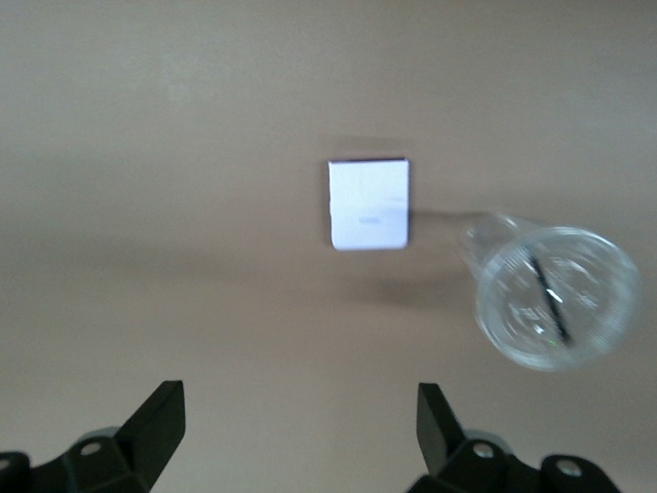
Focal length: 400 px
Q: What depth would a depth sensor at the camera report for the spot near (368, 203) (centimetres)? Roughly is fine. Leave out the unit.
A: 39
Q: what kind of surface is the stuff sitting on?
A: A plain, smooth beige or tan surface.
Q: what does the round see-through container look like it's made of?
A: clear glass or plastic
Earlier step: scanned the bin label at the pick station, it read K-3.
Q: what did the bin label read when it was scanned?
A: K-3
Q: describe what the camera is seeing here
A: Looking down at a plain beige surface with a small white square object near the middle, a clear cup with a dark thin item visible in it to the right, and two black gripper fingers at the bottom edge.
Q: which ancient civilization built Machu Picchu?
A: The Inca built Machu Picchu in the 15th century.
